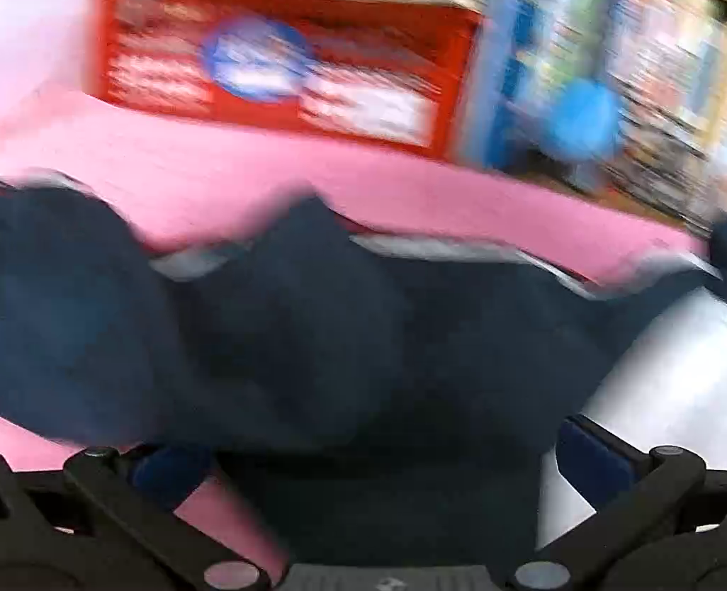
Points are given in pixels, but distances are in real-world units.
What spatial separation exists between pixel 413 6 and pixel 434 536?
1.245 ft

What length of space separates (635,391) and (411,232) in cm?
16.2

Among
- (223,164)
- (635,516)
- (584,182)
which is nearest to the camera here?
(635,516)

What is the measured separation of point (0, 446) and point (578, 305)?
0.252m

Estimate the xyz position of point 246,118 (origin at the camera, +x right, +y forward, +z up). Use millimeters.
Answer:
(-107, 453, 159)

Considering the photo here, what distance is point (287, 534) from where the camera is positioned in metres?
0.141

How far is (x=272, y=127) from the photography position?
45.3 cm

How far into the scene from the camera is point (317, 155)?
1.294ft

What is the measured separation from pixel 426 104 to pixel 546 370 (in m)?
0.293

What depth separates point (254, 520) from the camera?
0.471 feet

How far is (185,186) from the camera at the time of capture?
32.2 centimetres

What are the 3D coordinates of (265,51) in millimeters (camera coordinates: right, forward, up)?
(-87, 422, 212)

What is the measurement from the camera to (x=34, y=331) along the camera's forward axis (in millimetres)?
185

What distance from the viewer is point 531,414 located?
180mm

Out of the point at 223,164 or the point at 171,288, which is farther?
the point at 223,164

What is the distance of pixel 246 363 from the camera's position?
183 millimetres

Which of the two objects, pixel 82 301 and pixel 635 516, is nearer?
pixel 635 516

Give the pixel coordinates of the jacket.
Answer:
[249, 330]
